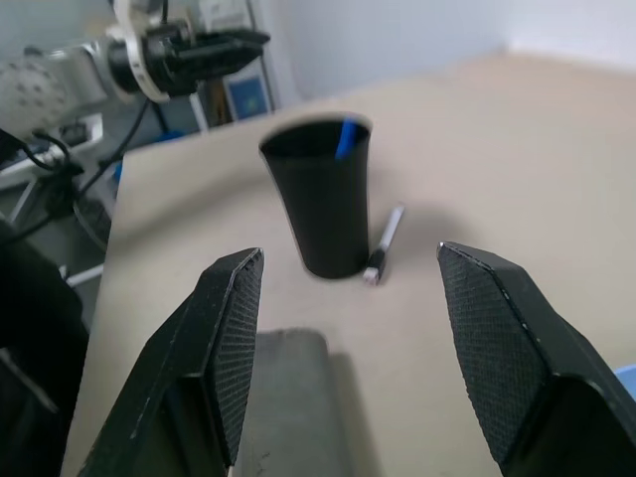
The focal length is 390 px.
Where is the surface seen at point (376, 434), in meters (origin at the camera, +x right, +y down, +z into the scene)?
(0.034, 0.107, 0.214)

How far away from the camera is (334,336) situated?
10.78 inches

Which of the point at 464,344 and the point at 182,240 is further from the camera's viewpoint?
the point at 182,240

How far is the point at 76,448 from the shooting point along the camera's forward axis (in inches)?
9.52

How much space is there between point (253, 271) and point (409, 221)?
0.28 metres

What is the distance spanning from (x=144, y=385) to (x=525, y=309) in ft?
0.21

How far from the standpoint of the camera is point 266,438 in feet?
0.60

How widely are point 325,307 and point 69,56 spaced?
32.2 cm

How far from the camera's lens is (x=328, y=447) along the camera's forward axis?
0.18 metres

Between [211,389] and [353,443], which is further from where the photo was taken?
[353,443]

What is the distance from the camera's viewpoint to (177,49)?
14.03 inches

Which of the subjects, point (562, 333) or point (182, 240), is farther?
point (182, 240)

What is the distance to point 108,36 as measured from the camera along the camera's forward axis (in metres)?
0.37

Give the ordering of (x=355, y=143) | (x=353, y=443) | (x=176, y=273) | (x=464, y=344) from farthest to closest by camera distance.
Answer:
1. (x=176, y=273)
2. (x=355, y=143)
3. (x=353, y=443)
4. (x=464, y=344)

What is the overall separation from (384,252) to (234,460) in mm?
266

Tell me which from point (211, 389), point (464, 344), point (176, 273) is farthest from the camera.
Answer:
point (176, 273)

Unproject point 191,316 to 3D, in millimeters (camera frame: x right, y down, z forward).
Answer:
(-21, 14, 69)

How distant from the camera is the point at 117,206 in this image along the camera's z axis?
0.50 meters

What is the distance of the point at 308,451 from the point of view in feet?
0.58

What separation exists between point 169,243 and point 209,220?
0.05 metres

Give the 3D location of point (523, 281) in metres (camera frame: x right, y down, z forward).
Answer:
(0.039, 0.008, 0.073)

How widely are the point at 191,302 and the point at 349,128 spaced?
24.1cm

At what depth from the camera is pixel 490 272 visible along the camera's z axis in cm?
7.6
